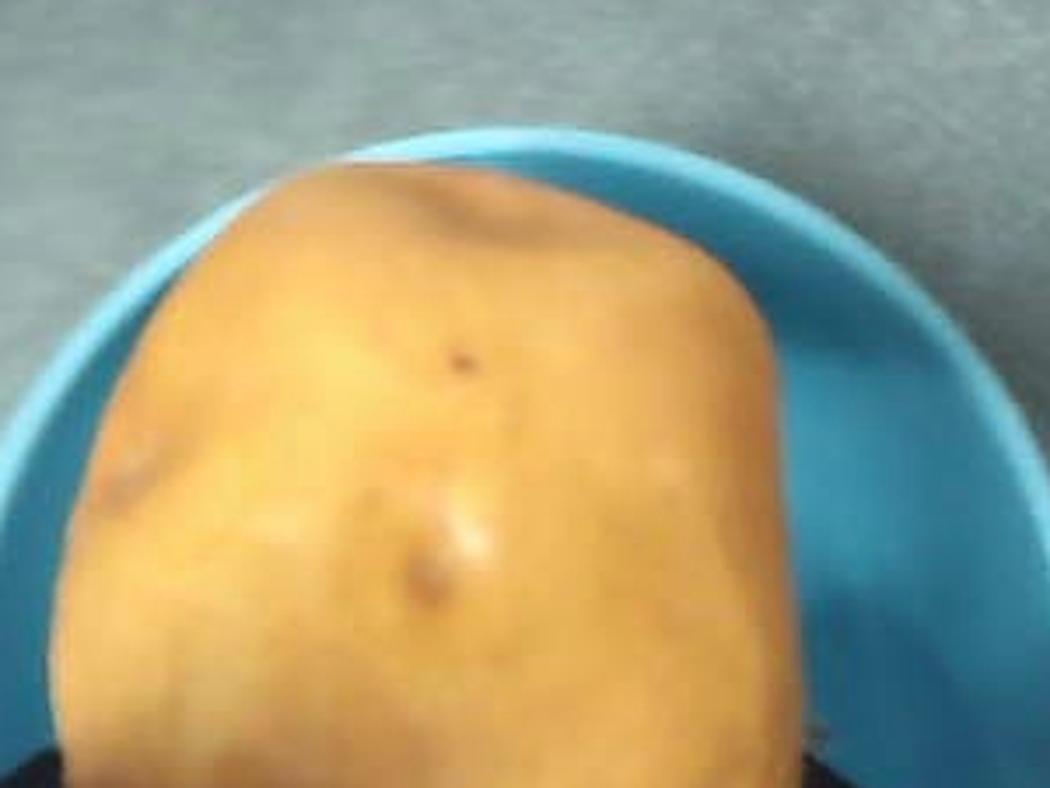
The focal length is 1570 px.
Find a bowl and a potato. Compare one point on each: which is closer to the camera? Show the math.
Bowl: at (974, 593), depth ≈ 17.5 cm
Potato: at (428, 719), depth ≈ 9.7 cm
Comparison: 9.7 < 17.5
Closer to the camera: potato
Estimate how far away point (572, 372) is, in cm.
10.5
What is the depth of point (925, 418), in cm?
17.2
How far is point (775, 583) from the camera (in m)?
0.111
